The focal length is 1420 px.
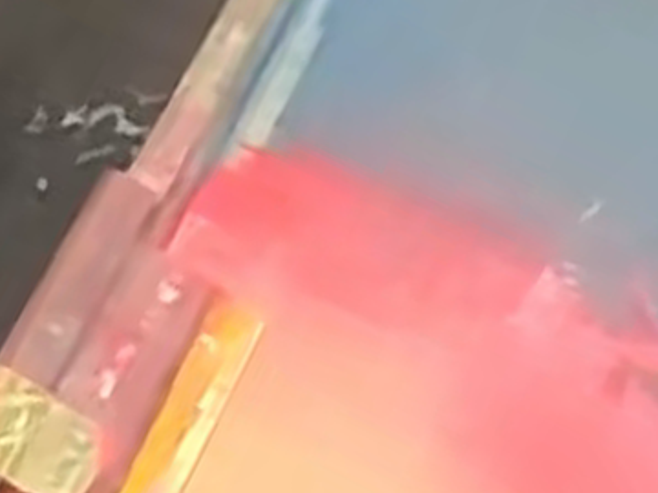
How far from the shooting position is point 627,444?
0.739m

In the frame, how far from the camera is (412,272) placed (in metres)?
0.810

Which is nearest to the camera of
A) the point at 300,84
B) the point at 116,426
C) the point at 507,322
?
the point at 116,426

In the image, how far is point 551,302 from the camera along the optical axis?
791mm

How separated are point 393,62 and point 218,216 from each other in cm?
16.8

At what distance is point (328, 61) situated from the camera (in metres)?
0.903

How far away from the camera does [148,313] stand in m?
0.739

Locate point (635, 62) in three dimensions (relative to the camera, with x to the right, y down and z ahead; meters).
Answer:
(0.189, -0.114, 0.887)

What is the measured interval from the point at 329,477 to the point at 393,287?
0.120 metres

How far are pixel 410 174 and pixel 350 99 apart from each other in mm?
68

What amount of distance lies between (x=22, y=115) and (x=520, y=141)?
0.305 m

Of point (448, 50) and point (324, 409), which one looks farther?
point (448, 50)

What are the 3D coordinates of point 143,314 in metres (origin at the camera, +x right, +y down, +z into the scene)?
(-0.096, 0.036, 0.737)

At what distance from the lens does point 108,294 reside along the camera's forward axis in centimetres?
72.9

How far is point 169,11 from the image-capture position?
3.006ft

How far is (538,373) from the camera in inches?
30.19

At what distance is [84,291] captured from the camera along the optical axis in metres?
0.724

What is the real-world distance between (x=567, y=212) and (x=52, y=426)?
1.069 feet

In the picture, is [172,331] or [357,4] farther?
[357,4]

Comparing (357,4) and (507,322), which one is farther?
(357,4)

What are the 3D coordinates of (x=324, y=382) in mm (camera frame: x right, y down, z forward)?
(-3, 73, 764)

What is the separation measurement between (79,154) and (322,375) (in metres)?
0.218

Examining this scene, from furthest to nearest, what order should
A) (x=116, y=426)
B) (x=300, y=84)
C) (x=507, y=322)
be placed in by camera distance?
(x=300, y=84) → (x=507, y=322) → (x=116, y=426)
